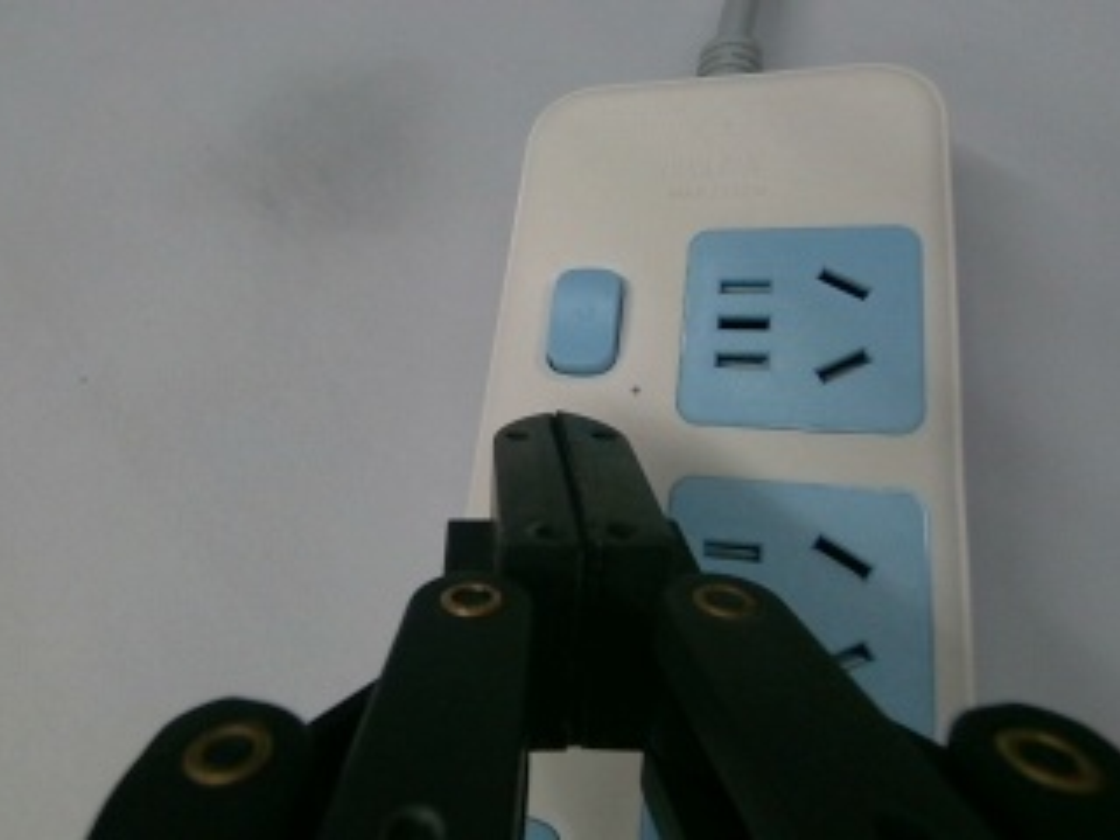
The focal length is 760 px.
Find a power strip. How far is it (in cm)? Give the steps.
Position in the image: (729, 288)
Edge pixels: (484, 417), (956, 397)
Span in the image = √((956 − 484)² + (417 − 397)²) = 472 px
Real span ≈ 6.9 cm
Depth = focal length × real span / span in the image = 760 × 6.9 / 472 = 11.1 cm
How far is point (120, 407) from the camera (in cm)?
18.6
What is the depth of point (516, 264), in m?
0.134
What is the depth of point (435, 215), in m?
0.177
